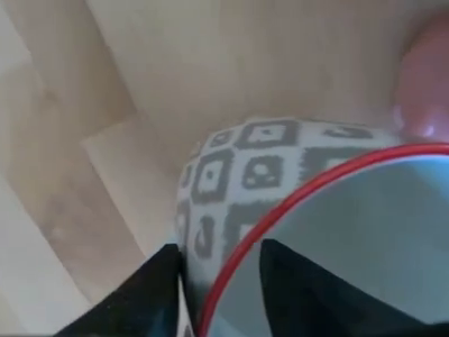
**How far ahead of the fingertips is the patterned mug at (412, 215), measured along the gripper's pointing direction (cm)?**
approximately 1.3 cm

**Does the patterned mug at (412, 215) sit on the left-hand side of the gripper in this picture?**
no

